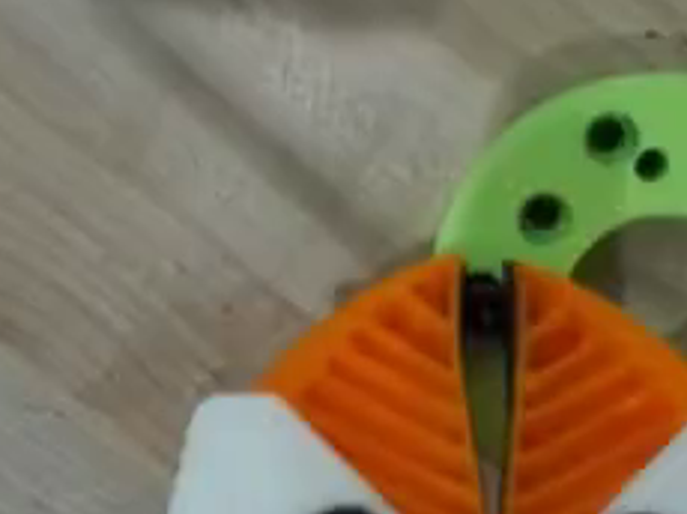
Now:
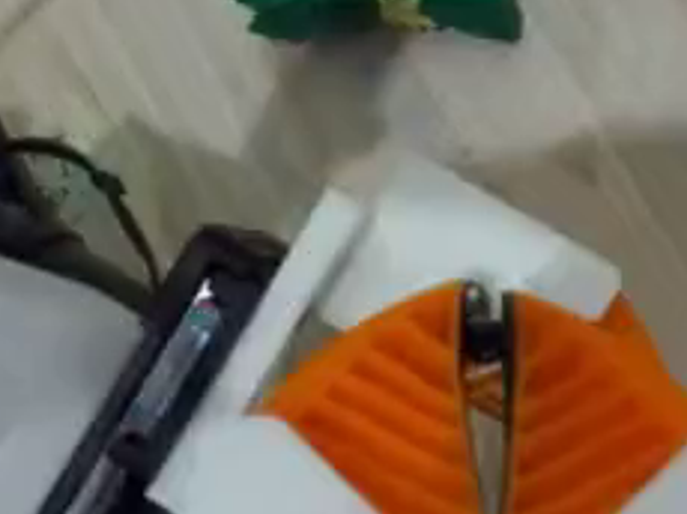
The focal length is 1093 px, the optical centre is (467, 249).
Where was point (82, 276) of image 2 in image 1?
out of view
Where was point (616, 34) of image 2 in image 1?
out of view
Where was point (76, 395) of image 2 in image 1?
out of view
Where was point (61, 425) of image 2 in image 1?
out of view
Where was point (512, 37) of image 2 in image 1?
out of view
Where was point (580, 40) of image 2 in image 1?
out of view
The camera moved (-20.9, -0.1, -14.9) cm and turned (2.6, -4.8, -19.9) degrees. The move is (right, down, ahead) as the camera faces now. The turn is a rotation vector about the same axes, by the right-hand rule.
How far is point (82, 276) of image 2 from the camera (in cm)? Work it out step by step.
Match in image 1: out of view, so can't triangulate
Depth by eye ≈ 23.3 cm
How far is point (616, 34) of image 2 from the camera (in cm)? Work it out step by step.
Match in image 1: out of view, so can't triangulate
Depth by eye ≈ 38.4 cm
